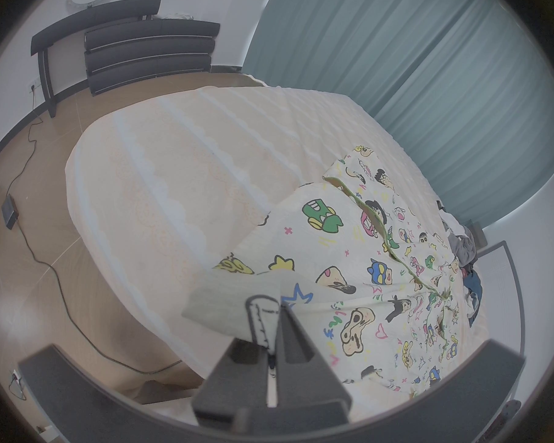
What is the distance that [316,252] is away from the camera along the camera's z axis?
0.481 feet

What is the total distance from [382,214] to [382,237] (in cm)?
3.5

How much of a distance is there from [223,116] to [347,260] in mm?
263

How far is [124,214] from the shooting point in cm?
9.9

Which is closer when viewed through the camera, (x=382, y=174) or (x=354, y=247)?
(x=354, y=247)

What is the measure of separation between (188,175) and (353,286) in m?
0.20

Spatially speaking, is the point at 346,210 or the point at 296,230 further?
the point at 346,210

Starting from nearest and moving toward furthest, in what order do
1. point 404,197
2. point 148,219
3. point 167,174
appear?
point 148,219 → point 167,174 → point 404,197

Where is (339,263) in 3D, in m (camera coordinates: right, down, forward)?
(0.065, 0.043, 0.156)

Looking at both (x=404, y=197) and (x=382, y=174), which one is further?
(x=404, y=197)

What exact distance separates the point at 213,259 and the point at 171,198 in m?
0.06

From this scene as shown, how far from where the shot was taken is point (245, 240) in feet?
0.43

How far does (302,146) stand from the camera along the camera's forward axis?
25.5 cm

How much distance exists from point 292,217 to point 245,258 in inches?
2.55

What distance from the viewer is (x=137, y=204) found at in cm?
10.4

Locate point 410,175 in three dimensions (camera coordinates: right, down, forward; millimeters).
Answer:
(631, -213, 595)

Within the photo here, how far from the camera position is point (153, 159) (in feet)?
0.41

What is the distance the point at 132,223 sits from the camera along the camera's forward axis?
10.0cm

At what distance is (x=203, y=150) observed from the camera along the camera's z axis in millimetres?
157

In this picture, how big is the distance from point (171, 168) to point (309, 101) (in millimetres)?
511

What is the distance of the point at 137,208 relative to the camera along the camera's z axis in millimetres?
104

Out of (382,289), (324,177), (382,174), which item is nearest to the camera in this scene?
(382,289)

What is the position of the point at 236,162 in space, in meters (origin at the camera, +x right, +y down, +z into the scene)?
(-0.045, -0.068, 0.170)
